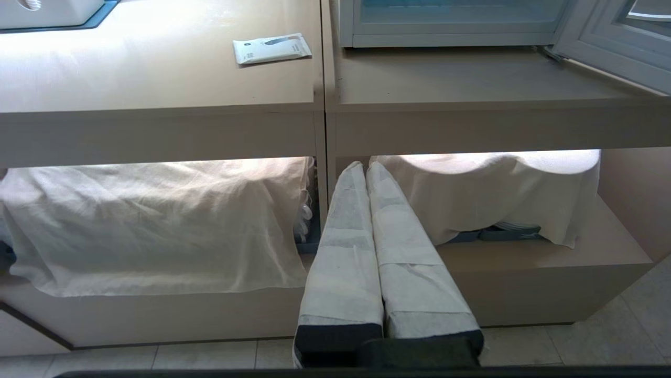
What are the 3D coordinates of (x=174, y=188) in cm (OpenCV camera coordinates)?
(-37.1, -0.9, 78.1)

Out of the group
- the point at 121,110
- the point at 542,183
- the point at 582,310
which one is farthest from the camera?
the point at 582,310

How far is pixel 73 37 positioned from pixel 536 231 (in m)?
1.097

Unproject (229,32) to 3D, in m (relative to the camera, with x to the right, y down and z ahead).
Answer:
(-0.198, -0.297, 0.630)

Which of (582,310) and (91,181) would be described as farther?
(582,310)

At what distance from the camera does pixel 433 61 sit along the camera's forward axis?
547mm

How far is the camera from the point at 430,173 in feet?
2.412

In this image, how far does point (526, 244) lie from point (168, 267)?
0.906m

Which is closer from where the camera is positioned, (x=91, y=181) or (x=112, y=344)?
(x=91, y=181)

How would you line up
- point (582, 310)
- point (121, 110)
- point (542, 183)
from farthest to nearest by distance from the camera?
point (582, 310)
point (542, 183)
point (121, 110)

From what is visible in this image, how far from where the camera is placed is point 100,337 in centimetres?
101.6

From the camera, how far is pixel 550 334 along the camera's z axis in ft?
3.651

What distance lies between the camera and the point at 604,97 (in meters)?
0.479

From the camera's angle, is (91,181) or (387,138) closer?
(387,138)

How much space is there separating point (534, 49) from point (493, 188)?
0.300 metres

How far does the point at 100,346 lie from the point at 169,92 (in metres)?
1.003

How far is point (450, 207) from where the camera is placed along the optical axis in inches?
30.91

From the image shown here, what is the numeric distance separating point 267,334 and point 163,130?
2.604 feet

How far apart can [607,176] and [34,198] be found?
58.82 inches

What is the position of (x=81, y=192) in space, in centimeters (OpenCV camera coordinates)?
(-58.7, -0.1, 78.1)

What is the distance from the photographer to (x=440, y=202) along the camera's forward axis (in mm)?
778

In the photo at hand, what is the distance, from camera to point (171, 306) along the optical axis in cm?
87.8

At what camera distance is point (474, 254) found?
0.864m
